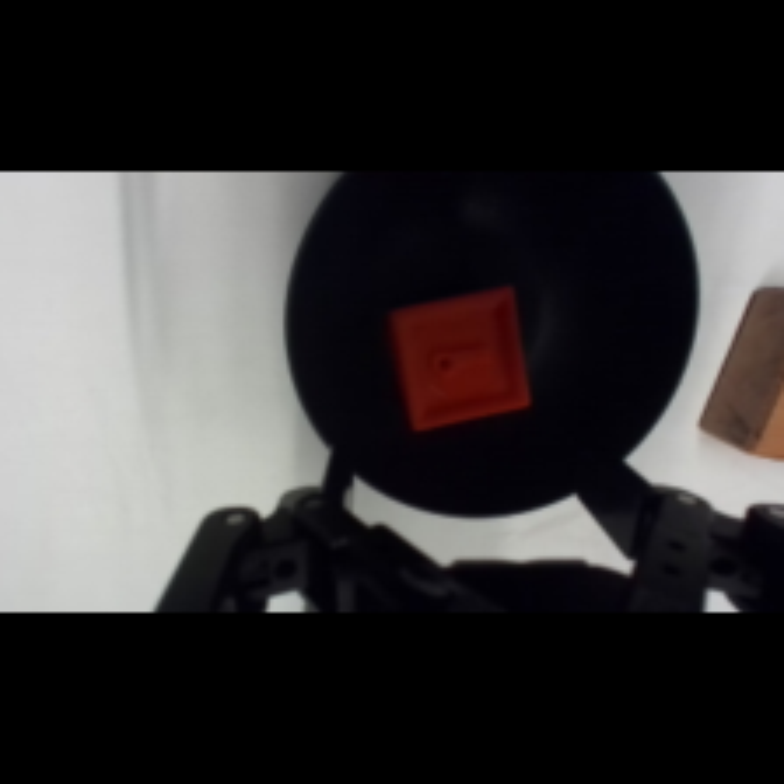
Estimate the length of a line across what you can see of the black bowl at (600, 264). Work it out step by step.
Real span ≈ 17.7 cm
Edges: (288, 344), (691, 344)
Apparent span = 691 - 288 = 403 px
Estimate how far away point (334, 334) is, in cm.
21.0
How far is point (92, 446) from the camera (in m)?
0.245
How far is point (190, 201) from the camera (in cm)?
21.3
